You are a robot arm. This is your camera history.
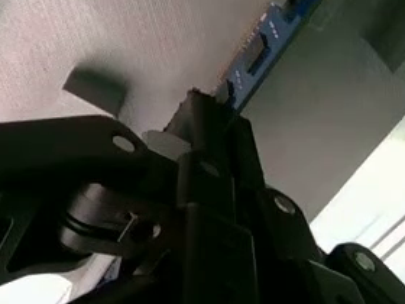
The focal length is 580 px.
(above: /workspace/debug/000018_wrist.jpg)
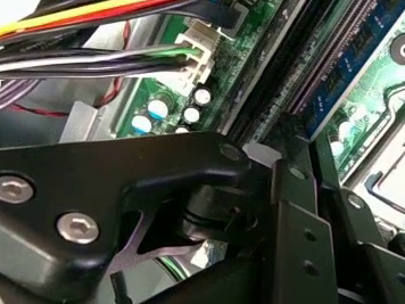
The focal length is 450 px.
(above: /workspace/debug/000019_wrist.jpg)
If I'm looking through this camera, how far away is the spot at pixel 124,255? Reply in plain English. In this image, the depth of the spot at pixel 124,255 is roughly 10.5 cm.
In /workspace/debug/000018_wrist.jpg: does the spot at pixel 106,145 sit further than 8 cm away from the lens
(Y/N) Y
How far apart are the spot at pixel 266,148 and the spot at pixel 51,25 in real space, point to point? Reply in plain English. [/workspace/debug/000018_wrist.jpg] The Euclidean distance from the spot at pixel 266,148 to the spot at pixel 51,25 measures 7.2 cm.
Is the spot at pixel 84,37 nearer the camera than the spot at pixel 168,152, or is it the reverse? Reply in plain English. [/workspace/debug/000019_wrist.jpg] Between the spot at pixel 84,37 and the spot at pixel 168,152, the one more in the foreground is the spot at pixel 168,152.
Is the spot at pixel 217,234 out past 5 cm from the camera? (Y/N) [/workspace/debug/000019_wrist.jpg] Y
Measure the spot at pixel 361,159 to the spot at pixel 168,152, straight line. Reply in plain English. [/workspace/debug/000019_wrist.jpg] A string stretched from the spot at pixel 361,159 to the spot at pixel 168,152 would measure 10.2 cm.
